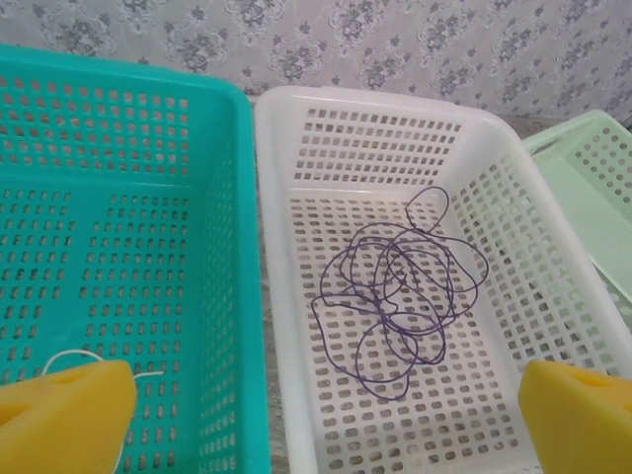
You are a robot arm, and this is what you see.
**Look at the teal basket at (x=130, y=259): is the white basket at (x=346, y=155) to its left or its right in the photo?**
Right

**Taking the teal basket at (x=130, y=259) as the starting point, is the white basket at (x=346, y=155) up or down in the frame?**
Up

